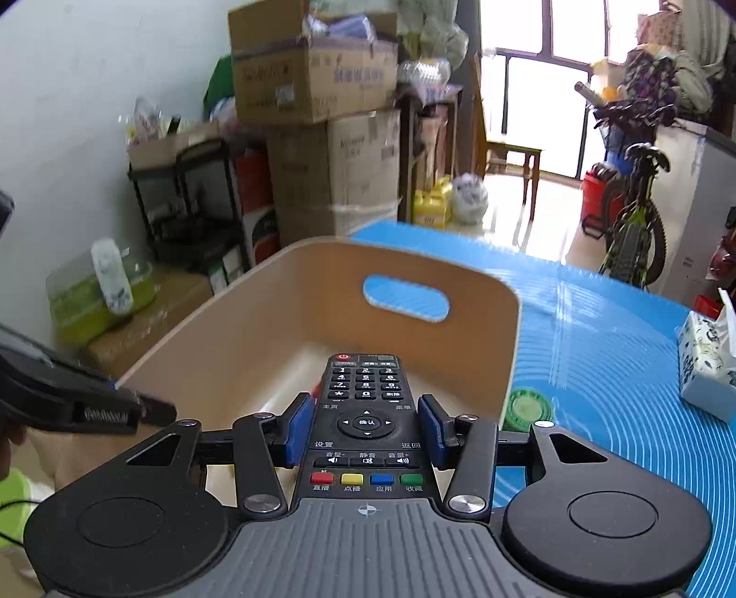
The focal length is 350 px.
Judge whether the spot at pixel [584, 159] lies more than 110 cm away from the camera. Yes.
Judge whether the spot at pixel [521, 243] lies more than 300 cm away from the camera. No.
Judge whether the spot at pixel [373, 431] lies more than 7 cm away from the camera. Yes.
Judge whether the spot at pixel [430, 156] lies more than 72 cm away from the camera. Yes.
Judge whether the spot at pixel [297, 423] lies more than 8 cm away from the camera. Yes.
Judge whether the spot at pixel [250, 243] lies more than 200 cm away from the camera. No.
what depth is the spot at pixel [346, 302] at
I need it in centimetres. 33.5 cm.
